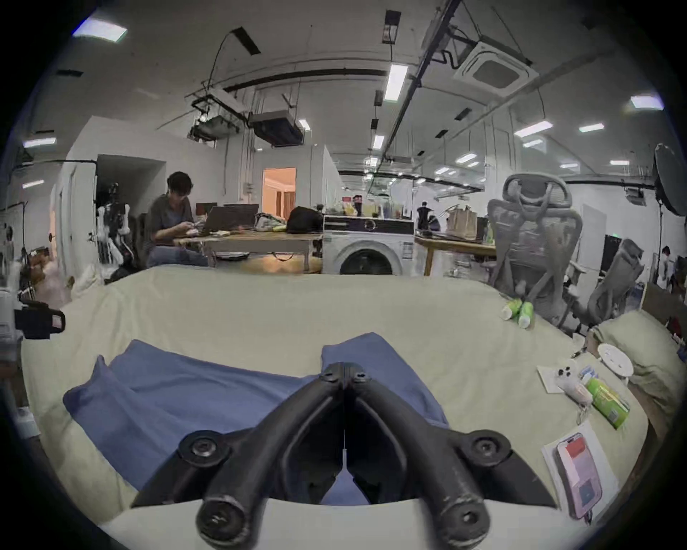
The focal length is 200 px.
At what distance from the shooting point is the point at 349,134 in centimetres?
599.9

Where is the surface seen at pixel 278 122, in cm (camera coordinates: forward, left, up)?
(393.7, 160.7, 376.5)

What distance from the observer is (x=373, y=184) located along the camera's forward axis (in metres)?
7.172

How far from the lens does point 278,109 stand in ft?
15.908

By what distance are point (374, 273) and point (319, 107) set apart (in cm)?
681.9

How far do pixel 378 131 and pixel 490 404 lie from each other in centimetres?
766.4

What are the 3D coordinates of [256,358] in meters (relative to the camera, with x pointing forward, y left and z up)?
(0.356, 0.172, -0.163)

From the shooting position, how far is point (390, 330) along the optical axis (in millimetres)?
483

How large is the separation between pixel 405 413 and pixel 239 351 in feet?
1.319

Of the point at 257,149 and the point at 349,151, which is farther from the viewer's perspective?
the point at 349,151

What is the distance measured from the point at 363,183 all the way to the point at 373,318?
297.31 inches

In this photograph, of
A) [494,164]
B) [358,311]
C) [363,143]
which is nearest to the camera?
[358,311]

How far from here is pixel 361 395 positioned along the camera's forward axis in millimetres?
75

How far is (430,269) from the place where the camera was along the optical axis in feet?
4.319

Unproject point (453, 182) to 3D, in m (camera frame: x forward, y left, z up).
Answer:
(6.571, -4.217, 3.568)

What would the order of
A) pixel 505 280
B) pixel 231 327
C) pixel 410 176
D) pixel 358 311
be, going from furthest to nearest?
pixel 410 176, pixel 505 280, pixel 358 311, pixel 231 327

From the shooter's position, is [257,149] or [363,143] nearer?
[257,149]

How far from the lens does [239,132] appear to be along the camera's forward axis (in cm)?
451.8

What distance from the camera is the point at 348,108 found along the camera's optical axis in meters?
5.292

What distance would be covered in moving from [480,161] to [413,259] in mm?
6706

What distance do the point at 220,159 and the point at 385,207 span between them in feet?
19.677

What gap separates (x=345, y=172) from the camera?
7.012 m

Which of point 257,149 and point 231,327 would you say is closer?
point 231,327
